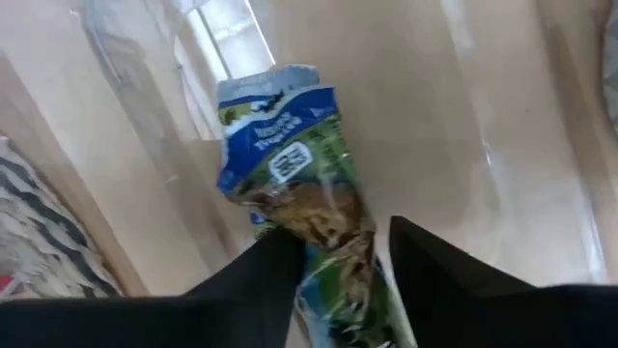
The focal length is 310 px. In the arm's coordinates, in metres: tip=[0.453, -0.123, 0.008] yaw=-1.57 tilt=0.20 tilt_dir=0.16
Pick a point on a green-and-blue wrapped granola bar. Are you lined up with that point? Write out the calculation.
Green-and-blue wrapped granola bar: pixel (295, 188)
Spot straight below the gripper: (343, 228)
Gap right in the image: about -0.015 m
Gap up in the image: about 0.018 m
Image right, in the arm's axes = (cos(yaw), sin(yaw)) = (cos(-1.57), sin(-1.57)) = (0.001, -1.000)
Image up, in the arm's axes = (-sin(yaw), cos(yaw)) = (1.000, 0.001)
Move = gap right * image right + gap up * image up = -0.015 * (0.001, -1.000) + 0.018 * (1.000, 0.001) = (0.018, 0.015) m
Goal = tip + move = (0.453, -0.123) + (0.018, 0.015) = (0.471, -0.108) m
Distance to move = sqrt(0.018^2 + 0.015^2) = 0.023 m
Lined up (within 0.02 m)? 0.023 >= 0.02, so no
